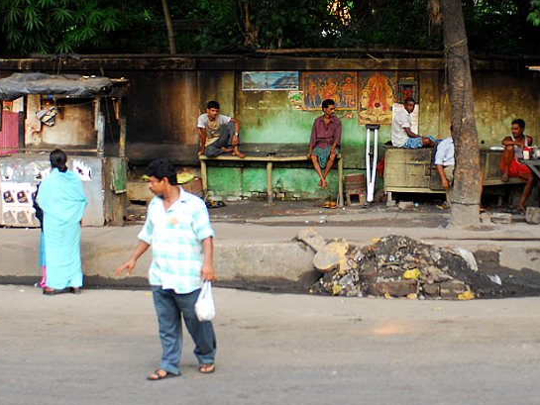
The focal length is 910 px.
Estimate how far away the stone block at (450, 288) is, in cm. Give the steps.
Opposite edges: (438, 289), (468, 289)
Physical size ≈ 29.6 cm
Size in pixels = 468 − 438 = 30 px
Depth = focal length × physical size / size in pixels = 910 × 29.6 / 30 = 897.9 cm
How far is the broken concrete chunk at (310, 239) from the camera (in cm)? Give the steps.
Opposite edges: (298, 231), (323, 247)
Physical size ≈ 31.2 cm
Size in pixels = √((323 − 298)² + (247 − 231)²) = 30 px
Depth = focal length × physical size / size in pixels = 910 × 31.2 / 30 = 946.4 cm
